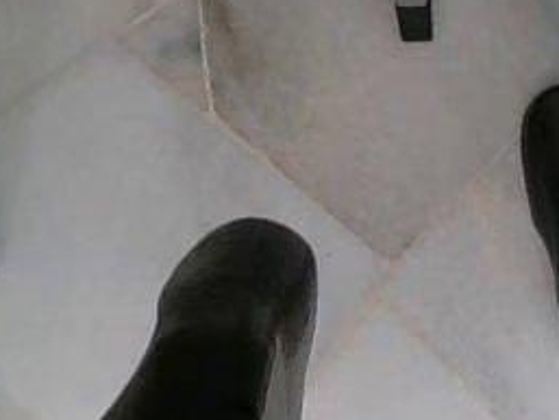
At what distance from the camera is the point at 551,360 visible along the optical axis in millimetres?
610

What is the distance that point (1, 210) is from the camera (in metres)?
0.689

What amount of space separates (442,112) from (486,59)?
4.6cm

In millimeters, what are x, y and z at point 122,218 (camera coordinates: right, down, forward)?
(-113, 7, 670)

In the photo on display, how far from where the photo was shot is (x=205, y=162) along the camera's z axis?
650 mm

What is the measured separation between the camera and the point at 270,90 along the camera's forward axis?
0.631m

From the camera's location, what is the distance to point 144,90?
652 millimetres

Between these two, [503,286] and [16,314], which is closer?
[503,286]

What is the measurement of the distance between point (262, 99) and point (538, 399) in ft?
0.954

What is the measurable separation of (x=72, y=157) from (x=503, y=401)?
14.16 inches

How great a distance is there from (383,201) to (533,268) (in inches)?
4.59

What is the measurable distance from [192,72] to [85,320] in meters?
0.199

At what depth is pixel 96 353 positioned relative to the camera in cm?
67.3

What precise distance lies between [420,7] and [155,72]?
0.197m

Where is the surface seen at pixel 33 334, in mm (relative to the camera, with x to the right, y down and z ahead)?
(-180, 93, 682)

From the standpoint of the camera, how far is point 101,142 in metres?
0.665

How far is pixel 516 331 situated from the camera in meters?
0.611

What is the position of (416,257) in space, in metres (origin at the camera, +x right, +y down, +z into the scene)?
(0.098, 0.035, 0.620)

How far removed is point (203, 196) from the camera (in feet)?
2.147
